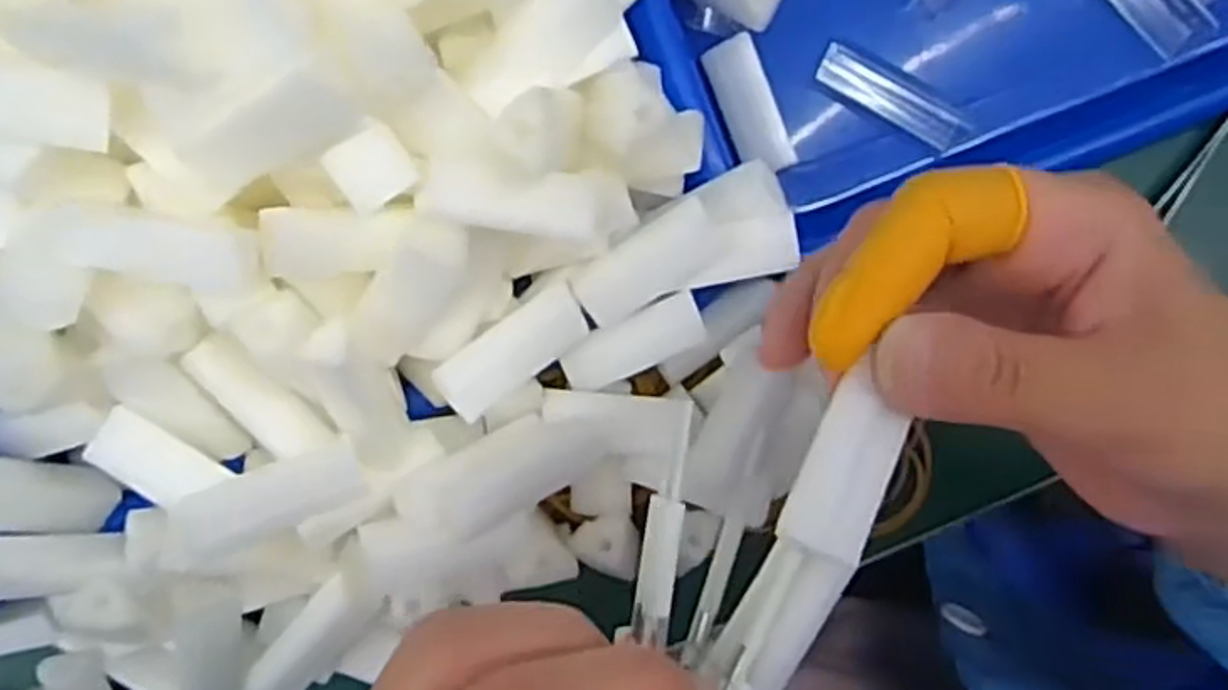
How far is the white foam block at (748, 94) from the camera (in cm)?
33.1
